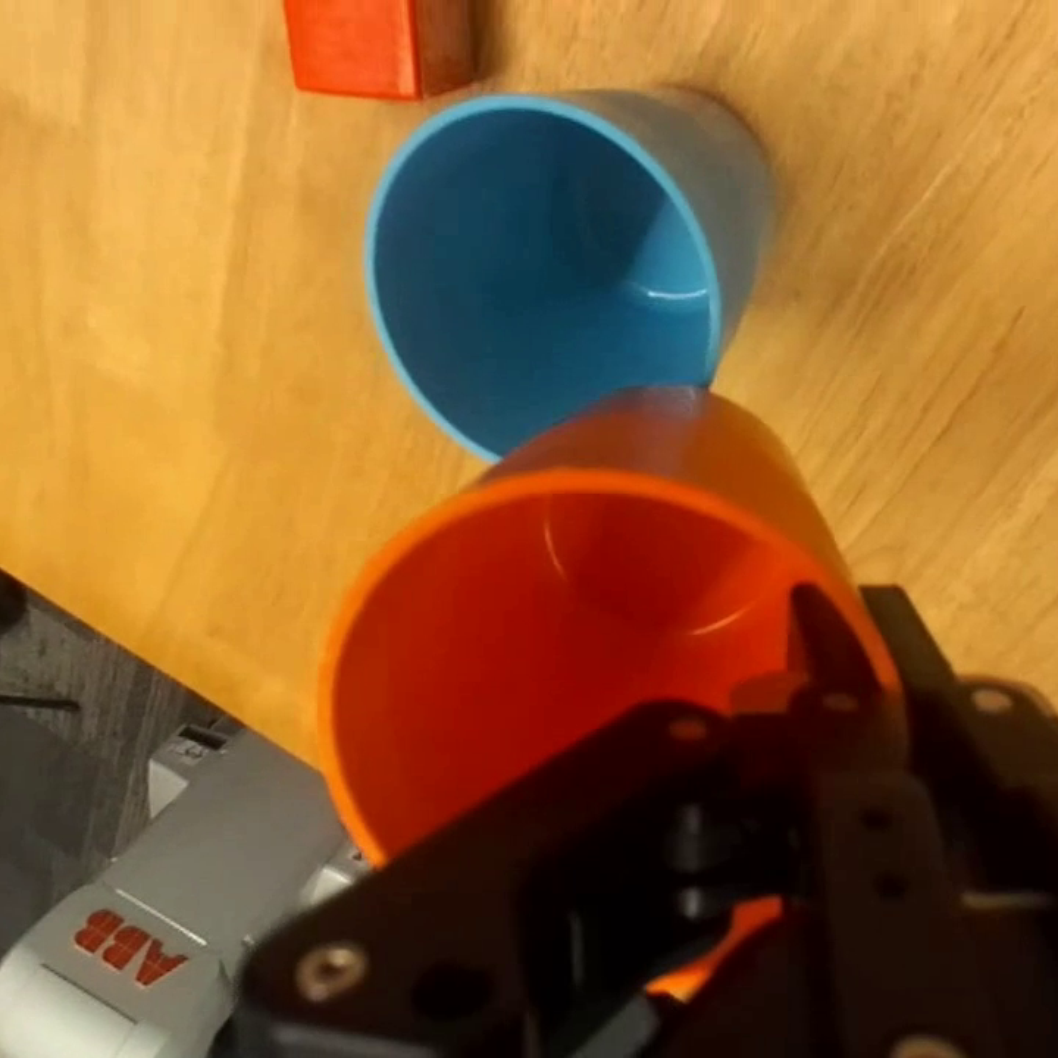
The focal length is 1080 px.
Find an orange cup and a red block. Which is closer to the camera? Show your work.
Orange cup: at (578, 597), depth ~ 21.5 cm
Red block: at (382, 49), depth ~ 25.4 cm
Depths: 21.5 < 25.4
Closer: orange cup
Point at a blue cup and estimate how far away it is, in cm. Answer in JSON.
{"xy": [570, 207], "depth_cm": 27.6}
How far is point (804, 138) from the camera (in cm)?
25.8
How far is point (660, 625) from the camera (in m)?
0.218
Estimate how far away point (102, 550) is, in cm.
43.1
